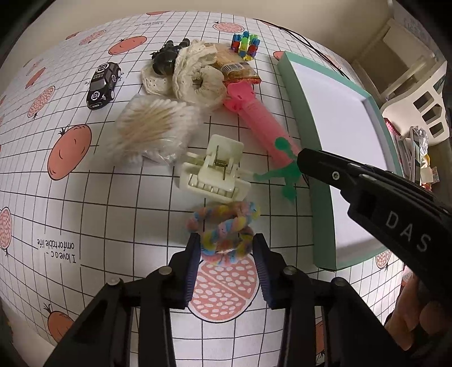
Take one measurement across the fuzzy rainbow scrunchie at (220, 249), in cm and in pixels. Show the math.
Actual size ≈ 4.5 cm
Opposite edges: (220, 204), (231, 263)
Size in the image = √((231 - 220)² + (263 - 204)²) = 60 px
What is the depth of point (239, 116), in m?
0.169
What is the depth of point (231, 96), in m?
0.144
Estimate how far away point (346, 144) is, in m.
0.193
